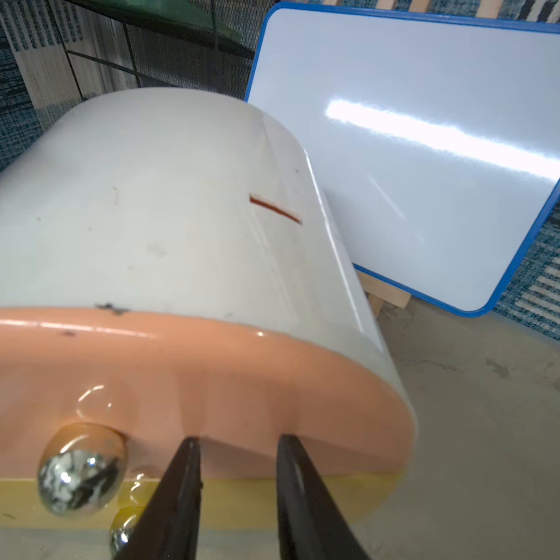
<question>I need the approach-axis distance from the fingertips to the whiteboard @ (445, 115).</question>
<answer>Ignoring sideways offset, the whiteboard @ (445, 115) is ahead of the fingertips along the gripper's axis by 24.1 cm.</answer>
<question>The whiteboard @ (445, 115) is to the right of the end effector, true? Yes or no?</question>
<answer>yes</answer>
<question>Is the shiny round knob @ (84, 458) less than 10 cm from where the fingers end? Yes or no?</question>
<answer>yes</answer>
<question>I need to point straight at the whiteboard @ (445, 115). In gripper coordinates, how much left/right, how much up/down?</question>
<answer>To center the whiteboard @ (445, 115) on the tool axis, the gripper moves 17.6 cm right and 8.4 cm up.</answer>
